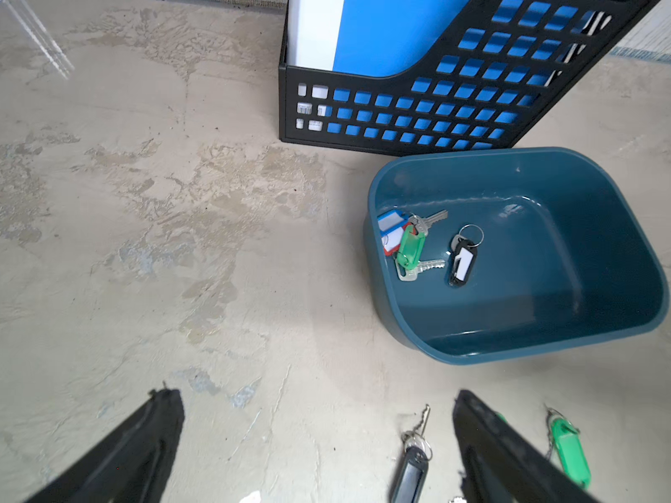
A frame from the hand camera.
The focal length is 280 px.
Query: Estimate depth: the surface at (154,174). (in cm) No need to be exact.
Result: The surface at (154,174) appears at a camera distance of 28cm.
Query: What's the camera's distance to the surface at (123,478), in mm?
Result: Along the camera's viewing axis, the surface at (123,478) is 61mm out.
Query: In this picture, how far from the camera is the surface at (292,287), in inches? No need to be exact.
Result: Looking through the camera, the surface at (292,287) is about 10in away.
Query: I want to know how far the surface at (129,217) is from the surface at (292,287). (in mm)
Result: Measured in 3D, the distance from the surface at (129,217) to the surface at (292,287) is 172mm.
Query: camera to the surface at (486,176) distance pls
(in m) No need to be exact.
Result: The surface at (486,176) is at a depth of 0.30m.
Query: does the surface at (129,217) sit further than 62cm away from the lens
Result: no
